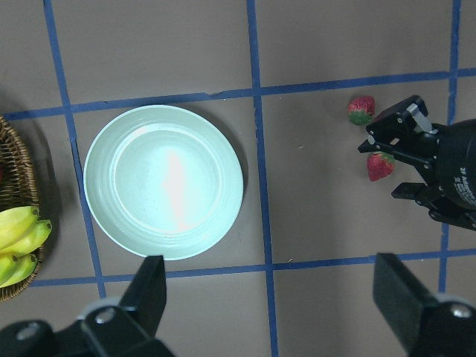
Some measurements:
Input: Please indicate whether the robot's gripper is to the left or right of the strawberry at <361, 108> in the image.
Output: left
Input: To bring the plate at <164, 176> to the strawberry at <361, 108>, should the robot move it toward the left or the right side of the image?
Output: right
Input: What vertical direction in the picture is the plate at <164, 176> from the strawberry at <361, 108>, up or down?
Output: down
